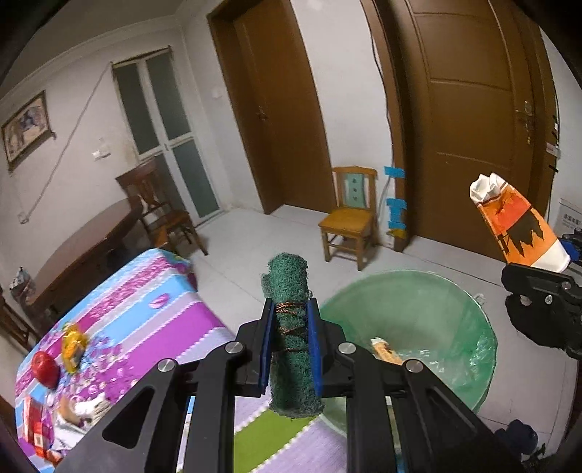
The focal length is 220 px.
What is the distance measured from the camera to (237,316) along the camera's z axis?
45.62 inches

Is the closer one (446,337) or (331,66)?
(446,337)

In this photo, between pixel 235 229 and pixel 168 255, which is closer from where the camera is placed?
pixel 168 255

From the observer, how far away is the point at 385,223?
4.033 feet

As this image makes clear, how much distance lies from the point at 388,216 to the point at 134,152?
2.11 meters

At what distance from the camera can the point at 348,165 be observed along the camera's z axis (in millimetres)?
1183

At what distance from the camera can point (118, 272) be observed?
1.509 feet

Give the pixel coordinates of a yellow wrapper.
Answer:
[74,345]

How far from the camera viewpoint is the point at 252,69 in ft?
4.43

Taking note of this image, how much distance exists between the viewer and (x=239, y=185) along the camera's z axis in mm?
2150

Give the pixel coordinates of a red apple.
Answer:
(45, 369)

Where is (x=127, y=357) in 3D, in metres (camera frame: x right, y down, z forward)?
(-0.250, 0.167, 0.244)

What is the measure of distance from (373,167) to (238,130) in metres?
1.18

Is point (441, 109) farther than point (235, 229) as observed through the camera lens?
No

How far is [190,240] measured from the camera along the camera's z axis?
1.97 m

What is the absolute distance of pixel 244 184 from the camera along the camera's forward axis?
205.9 cm

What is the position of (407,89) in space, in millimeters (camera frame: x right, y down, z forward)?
(604, -817, 820)

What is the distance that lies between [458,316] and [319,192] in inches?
62.69

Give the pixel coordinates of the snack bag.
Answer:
[516, 225]

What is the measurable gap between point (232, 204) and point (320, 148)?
4.253 feet
